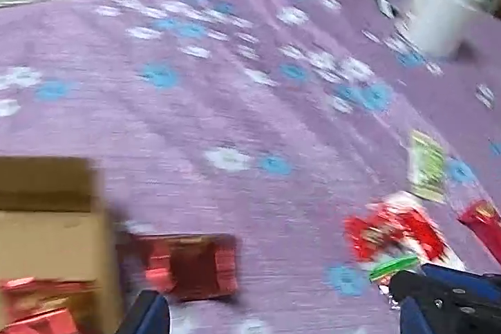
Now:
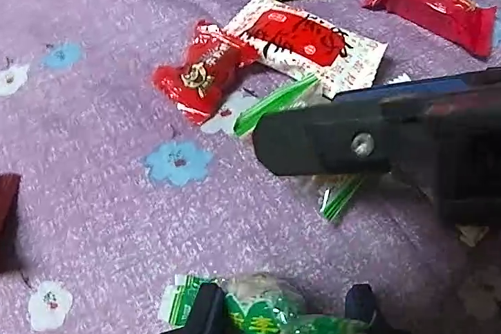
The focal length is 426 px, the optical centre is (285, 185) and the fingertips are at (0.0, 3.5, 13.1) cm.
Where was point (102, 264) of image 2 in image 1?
[293, 322]
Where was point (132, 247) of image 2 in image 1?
[313, 319]
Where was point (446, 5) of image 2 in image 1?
out of view
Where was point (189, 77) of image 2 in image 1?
[369, 233]
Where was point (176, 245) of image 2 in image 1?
[339, 327]
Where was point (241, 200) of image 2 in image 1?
[378, 316]
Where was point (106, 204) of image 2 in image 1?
[300, 287]
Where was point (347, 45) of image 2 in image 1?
[445, 254]
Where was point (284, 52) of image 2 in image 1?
[414, 241]
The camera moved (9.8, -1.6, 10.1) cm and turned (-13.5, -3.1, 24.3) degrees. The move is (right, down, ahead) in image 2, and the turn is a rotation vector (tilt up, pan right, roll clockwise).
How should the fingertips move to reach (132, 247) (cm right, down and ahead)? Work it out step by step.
Same point in image 1: (313, 319)
Lens distortion: small
Without the rotation = (313, 319) rotated by (13.5, 3.1, -24.3) degrees = (365, 191)
Shift in x = 365 - 132 = 233 px
Pixels from centre = 365 - 285 = 80 px
Depth = (focal length * move right - pixels from centre * move ahead) / shift = (426 * 9.8 - 80 * 10.1) / 233 = (4174.8 - 808) / 233 = 3366.8 / 233 = 14.4 cm
Right of the camera ~ -5.5 cm
Down from the camera ~ 2.2 cm
From the fingertips = (right, down, depth) - fingertips = (-5.5, 2.2, 14.4) - (0.0, 3.5, 13.1) = (-5.5, -1.3, 1.3) cm
Between the fingers? no
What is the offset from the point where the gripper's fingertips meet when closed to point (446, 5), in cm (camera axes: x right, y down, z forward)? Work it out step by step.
Same point in image 1: out of view, so can't triangulate
Depth ~ 18.3 cm
Right of the camera ~ 7.8 cm
Down from the camera ~ -8.7 cm
From the fingertips = (right, down, depth) - fingertips = (7.8, -8.7, 18.3) - (0.0, 3.5, 13.1) = (7.8, -12.2, 5.2) cm
Between the fingers? no
